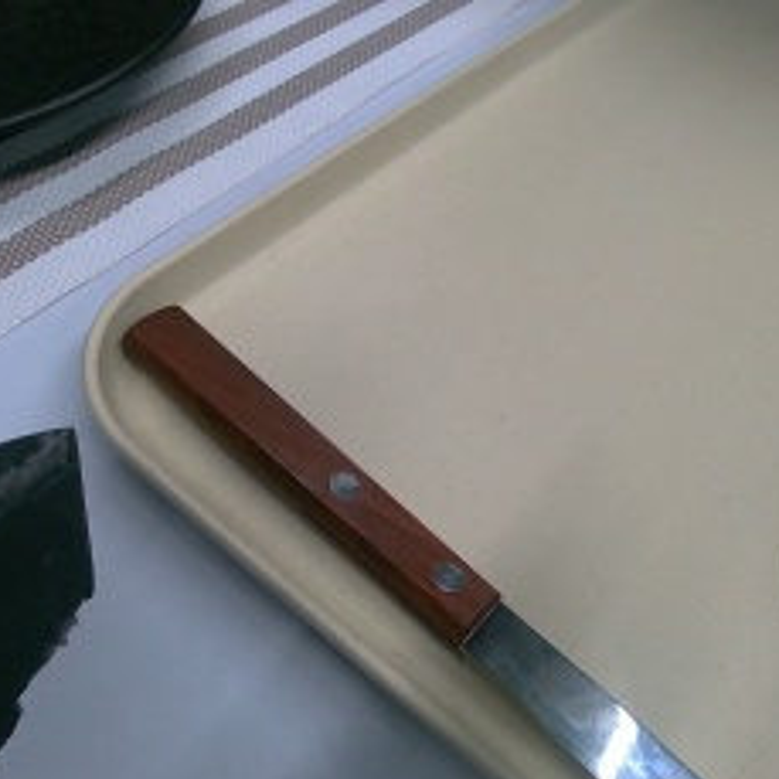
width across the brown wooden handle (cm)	1.3
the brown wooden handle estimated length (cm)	9.8
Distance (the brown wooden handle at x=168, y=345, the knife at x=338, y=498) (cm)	5.3
